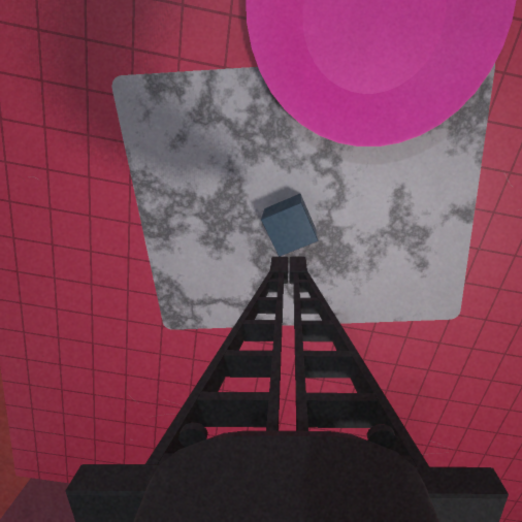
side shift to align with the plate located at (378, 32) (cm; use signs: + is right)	+7.3
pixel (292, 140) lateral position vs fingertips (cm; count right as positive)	+0.3
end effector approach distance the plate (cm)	13.5
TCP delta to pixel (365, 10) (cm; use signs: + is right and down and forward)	(+6.2, -16.0, +13.5)
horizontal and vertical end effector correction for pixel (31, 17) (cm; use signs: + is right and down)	(-21.5, -15.8)
